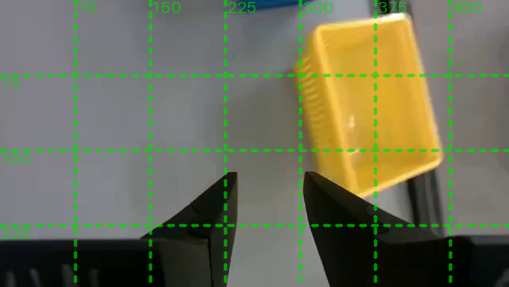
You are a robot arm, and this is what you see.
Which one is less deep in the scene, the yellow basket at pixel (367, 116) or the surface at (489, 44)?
The yellow basket at pixel (367, 116) is closer to the camera.

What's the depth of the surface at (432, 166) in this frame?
Approximately 24.8 cm.

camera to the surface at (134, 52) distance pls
23.8 cm.

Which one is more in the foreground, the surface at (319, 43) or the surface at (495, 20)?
The surface at (319, 43) is closer to the camera.

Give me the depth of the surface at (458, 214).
Somewhere near 34.8 cm.

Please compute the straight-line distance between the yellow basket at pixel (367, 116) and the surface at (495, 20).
About 27.3 cm.

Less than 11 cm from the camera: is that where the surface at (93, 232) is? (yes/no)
no

